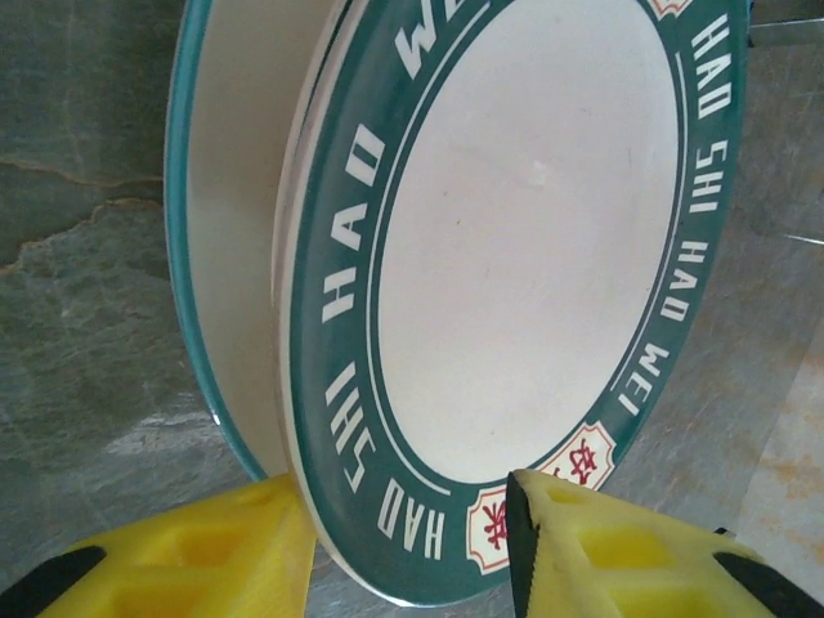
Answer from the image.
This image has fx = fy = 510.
<question>How far is the green-rimmed plate at <505, 196> from the fingertips, broken down into sideways, up-down and forward-back? In centimetres, please.</question>
<answer>Should be 2.2 centimeters to the right, 4.3 centimeters up and 5.5 centimeters forward.</answer>
